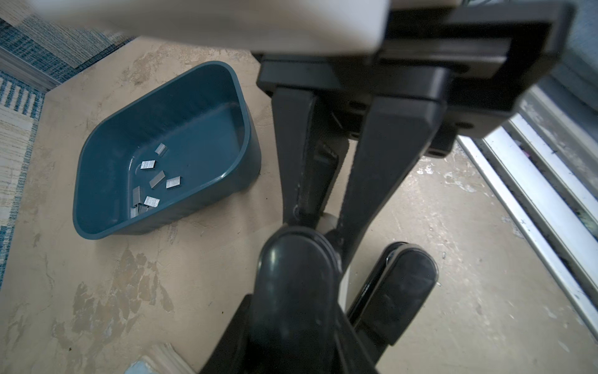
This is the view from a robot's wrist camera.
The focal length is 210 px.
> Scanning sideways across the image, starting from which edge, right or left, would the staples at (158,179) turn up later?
right
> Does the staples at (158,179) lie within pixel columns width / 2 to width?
no
